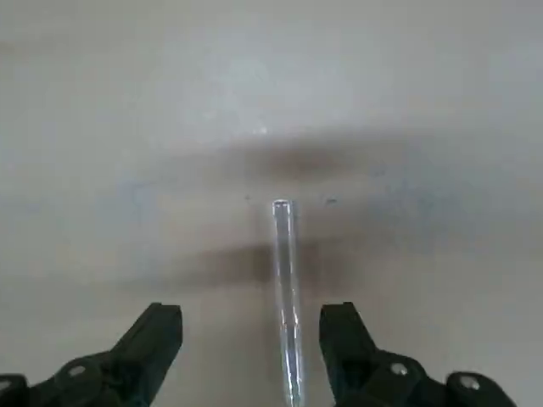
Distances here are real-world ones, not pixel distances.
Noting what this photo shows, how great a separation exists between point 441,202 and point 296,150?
112 mm

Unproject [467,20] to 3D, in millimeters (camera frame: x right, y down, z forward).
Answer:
(127, -122, 213)

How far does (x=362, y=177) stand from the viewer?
23.6 cm

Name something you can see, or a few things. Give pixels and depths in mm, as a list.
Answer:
- thermometer (287, 297): 257 mm

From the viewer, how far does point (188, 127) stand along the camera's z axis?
234mm

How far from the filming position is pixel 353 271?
9.88 inches

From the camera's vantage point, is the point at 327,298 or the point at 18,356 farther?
the point at 18,356

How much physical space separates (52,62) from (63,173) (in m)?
0.078

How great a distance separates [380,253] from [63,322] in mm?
264

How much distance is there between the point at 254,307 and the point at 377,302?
0.097 m

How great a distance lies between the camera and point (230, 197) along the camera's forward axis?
243mm

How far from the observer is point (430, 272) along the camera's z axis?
0.816ft

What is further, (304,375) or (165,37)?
(304,375)

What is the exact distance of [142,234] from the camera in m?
0.252

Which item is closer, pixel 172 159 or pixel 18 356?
pixel 172 159

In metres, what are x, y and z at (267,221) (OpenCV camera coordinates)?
(-0.005, 0.011, 0.246)

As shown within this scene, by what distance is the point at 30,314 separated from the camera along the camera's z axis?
0.886 feet

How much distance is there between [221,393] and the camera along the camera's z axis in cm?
27.8
